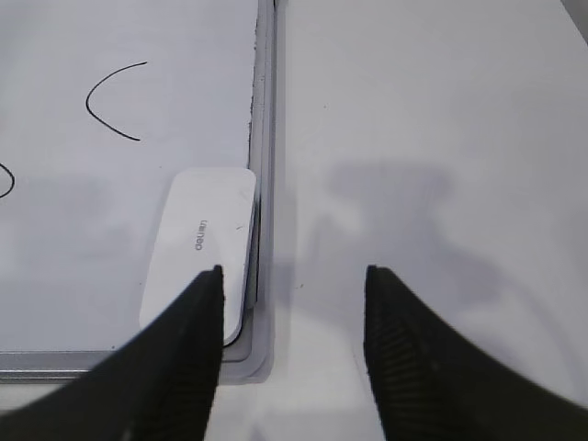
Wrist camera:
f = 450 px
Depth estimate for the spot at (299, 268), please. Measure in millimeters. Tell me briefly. Relative to the camera, the spot at (299, 268) sits at a depth of 328 mm.
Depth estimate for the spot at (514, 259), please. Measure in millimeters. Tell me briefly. Relative to the camera, the spot at (514, 259) sits at a depth of 329 mm.
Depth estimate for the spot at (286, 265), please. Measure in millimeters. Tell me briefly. Relative to the camera, the spot at (286, 265) sits at a depth of 330 mm.
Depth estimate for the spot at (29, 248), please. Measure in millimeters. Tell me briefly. Relative to the camera, the spot at (29, 248) sits at a depth of 331 mm.
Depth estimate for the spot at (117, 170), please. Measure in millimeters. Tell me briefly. Relative to the camera, the spot at (117, 170) sits at a depth of 371 mm.
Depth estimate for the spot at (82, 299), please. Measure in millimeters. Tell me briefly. Relative to the camera, the spot at (82, 299) sits at a depth of 309 mm.
